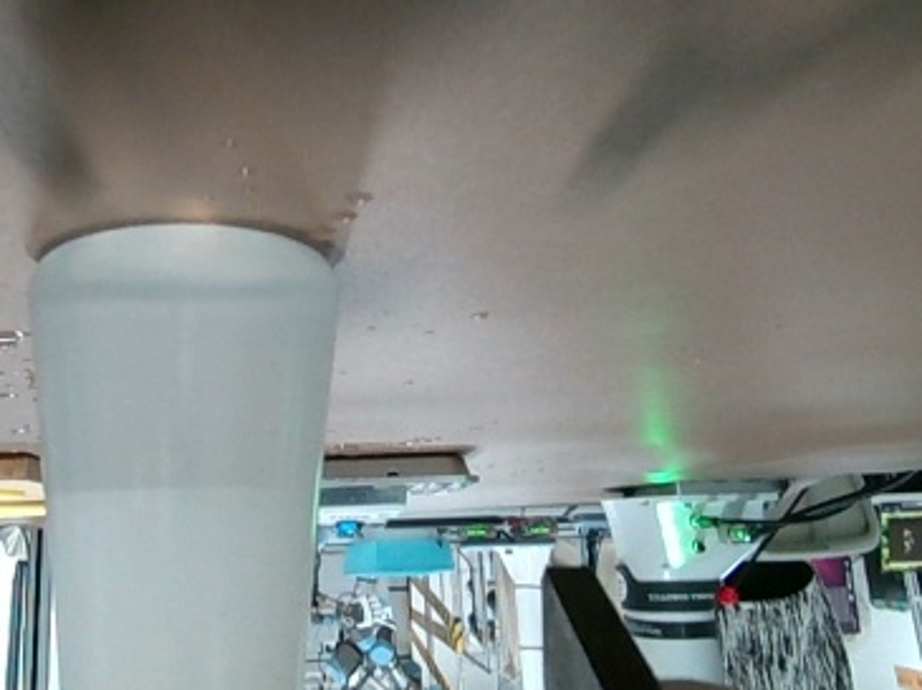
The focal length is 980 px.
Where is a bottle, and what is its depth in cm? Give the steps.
Pixel: (188, 473)
Edge pixels: (46, 524), (311, 524)
Size in pixels = 311 - 46 = 265 px
Real size ≈ 5.5 cm
Depth = focal length * real size / size in pixels = 980 * 5.5 / 265 = 20.3 cm
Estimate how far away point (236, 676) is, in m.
0.183
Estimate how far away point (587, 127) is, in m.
0.159
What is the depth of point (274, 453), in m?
0.198
